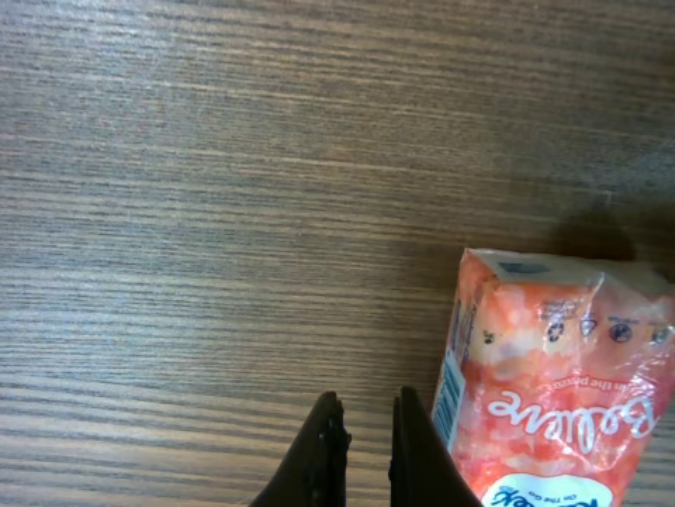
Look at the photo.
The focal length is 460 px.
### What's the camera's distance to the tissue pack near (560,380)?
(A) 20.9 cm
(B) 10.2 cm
B

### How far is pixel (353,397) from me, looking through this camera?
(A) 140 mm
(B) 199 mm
A

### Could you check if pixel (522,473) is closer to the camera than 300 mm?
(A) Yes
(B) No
A

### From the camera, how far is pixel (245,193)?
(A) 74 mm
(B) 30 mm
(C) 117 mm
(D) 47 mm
C

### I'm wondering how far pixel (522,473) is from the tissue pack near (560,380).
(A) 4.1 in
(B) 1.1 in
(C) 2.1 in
B

